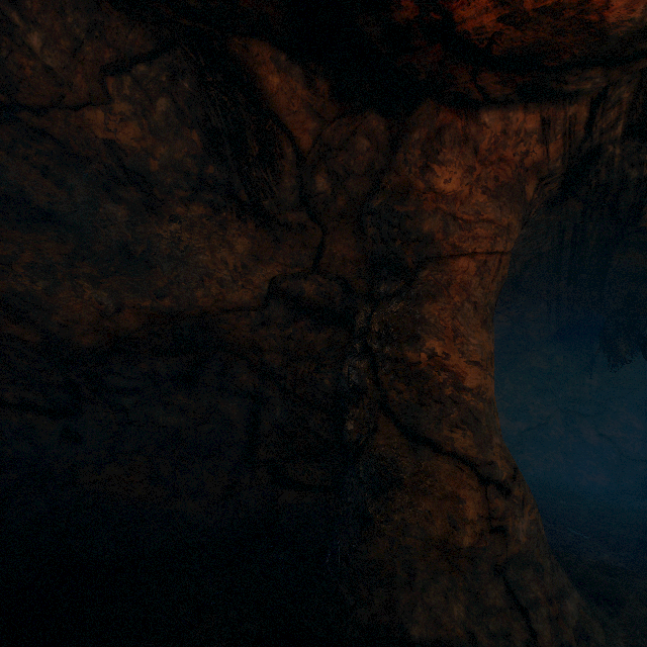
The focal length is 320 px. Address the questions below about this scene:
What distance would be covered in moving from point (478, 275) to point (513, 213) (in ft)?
2.80

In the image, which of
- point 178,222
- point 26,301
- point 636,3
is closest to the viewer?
point 636,3

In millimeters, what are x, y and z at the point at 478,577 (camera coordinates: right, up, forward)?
(1332, -2183, 2777)

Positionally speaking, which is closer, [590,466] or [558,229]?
[558,229]

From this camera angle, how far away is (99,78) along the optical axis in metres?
3.37

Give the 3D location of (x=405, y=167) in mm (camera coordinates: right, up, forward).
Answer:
(924, 1752, 3629)

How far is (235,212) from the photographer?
4.12 metres

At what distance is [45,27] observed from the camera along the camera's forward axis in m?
3.07

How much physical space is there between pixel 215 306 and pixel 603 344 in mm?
8331

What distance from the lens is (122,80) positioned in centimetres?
342

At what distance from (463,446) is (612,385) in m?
11.8

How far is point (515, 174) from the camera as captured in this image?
11.6ft

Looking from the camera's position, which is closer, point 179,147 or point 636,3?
point 636,3

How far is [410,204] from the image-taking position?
368 centimetres

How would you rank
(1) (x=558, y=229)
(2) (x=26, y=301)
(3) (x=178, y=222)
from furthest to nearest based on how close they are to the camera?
(1) (x=558, y=229) > (3) (x=178, y=222) > (2) (x=26, y=301)

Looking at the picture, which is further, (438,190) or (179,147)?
(179,147)

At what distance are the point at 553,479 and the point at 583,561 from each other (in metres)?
7.34

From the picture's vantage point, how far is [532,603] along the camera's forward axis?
8.82ft

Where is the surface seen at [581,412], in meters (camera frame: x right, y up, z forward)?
(8.84, -3.06, 11.07)

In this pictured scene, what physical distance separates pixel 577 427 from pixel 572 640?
10707 millimetres

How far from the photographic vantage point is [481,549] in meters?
2.80

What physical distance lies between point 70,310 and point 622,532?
9619 millimetres

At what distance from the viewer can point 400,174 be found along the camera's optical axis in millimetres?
3678
